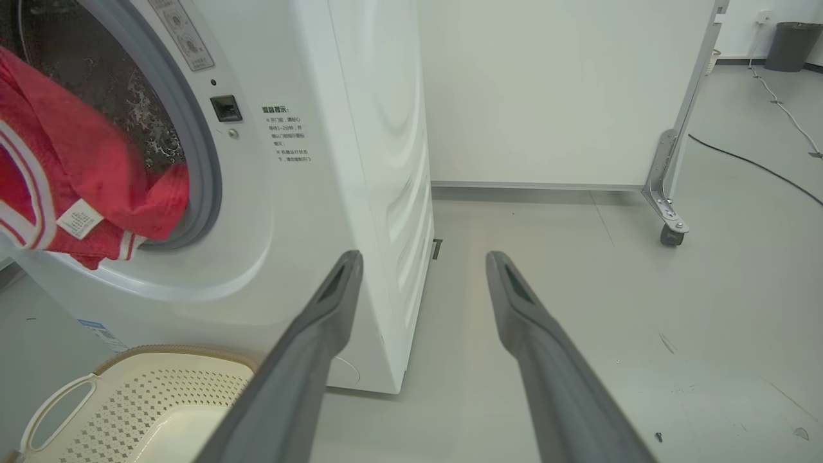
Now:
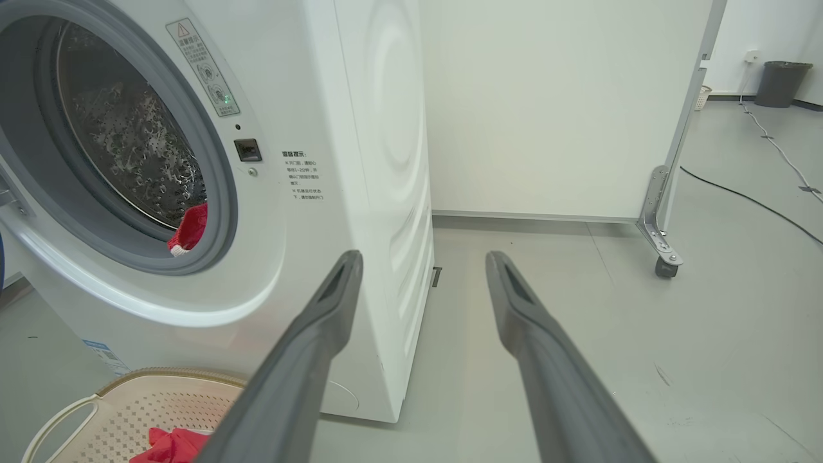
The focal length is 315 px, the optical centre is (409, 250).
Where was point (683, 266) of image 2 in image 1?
[690, 234]
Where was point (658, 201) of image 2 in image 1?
[665, 167]
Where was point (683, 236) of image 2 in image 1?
[689, 203]
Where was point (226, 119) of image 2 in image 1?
[200, 73]
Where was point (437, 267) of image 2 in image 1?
[437, 240]
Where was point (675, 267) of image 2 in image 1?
[681, 235]
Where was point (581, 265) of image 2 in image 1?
[584, 235]
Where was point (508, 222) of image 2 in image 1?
[509, 193]
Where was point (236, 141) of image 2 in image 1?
[213, 99]
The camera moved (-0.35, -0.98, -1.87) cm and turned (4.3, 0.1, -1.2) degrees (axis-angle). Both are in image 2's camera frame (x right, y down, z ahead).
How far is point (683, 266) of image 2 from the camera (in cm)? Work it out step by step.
In image 1: (690, 234)
Lens distortion: too large to triangulate
Estimated depth ≈ 83.5 cm
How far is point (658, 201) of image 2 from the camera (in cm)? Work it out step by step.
In image 1: (665, 167)
Lens distortion: small
Corrected for the turn = (665, 167) rotated by (-4.3, -0.1, 1.2) degrees = (661, 197)
Shift in y = 197 - 201 = -4 px, too small to triangulate
Estimated depth ≈ 84.8 cm
